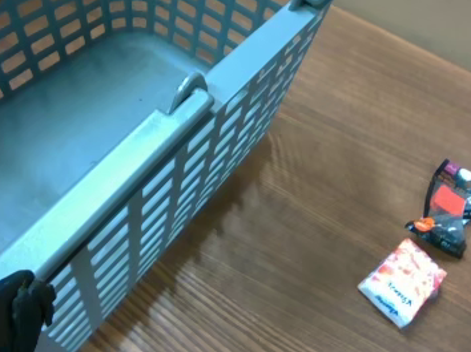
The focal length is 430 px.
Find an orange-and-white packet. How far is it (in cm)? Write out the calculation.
Position in the image: (406, 279)
Opposite edges: (379, 309), (428, 257)
Apparent size = sqrt((428 - 379)**2 + (309 - 257)**2) = 71 px
True size ~ 7.2 cm
Depth = focal length * true size / apparent size = 430 * 7.2 / 71 = 43.6 cm
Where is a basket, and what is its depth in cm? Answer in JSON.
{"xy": [75, 35], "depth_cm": 48.1}
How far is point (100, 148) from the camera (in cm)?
43.8
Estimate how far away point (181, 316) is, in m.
0.38
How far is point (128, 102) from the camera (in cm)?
47.8
